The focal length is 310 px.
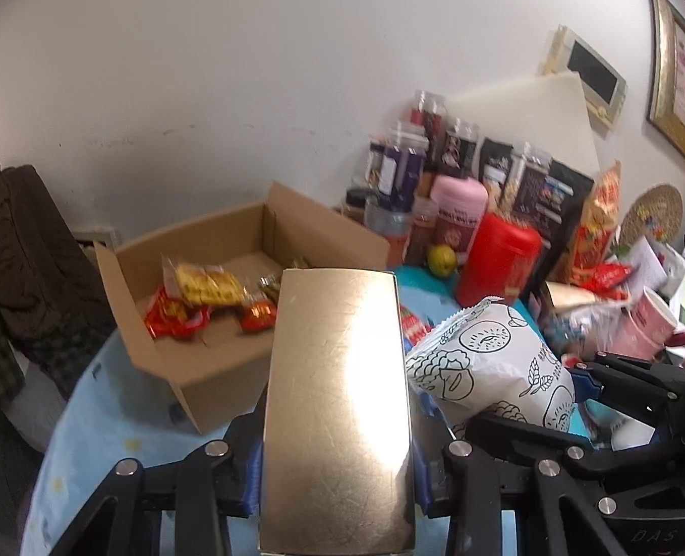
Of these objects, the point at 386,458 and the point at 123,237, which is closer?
the point at 386,458

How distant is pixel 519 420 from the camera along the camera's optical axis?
0.314 feet

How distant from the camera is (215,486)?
0.188 feet

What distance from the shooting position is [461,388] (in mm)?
102

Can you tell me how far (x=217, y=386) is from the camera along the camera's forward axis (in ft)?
0.683

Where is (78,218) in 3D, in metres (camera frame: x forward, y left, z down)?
(0.684, 0.804, -0.212)

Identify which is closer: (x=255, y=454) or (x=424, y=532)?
(x=255, y=454)

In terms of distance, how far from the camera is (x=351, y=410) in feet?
0.278

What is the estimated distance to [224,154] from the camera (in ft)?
1.979

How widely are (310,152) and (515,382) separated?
0.595m

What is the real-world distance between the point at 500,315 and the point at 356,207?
1.354 ft

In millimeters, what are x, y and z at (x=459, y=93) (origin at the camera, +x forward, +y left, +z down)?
(497, -228, -367)

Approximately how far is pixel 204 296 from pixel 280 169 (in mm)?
397

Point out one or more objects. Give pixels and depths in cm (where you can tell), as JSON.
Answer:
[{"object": "red canister", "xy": [500, 263], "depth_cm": 38.7}, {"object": "flat gold box", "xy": [336, 412], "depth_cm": 8.4}, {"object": "bread packet", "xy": [488, 366], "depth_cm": 10.0}, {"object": "pink-lidded jar", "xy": [460, 205], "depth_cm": 48.9}, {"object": "open cardboard box", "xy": [222, 358]}]

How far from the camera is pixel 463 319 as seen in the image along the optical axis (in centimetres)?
12.5

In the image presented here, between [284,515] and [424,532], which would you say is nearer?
[284,515]

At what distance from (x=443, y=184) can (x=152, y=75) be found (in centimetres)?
66.5

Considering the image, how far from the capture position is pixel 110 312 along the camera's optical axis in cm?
66.9
